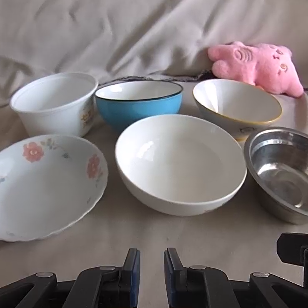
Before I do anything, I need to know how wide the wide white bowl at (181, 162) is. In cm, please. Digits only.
15.9
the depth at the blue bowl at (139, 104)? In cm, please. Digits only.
38.5
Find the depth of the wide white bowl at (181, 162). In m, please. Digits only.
0.385
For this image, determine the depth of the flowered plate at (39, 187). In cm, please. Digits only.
37.8
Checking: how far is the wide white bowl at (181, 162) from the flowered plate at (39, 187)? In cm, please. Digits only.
19.8
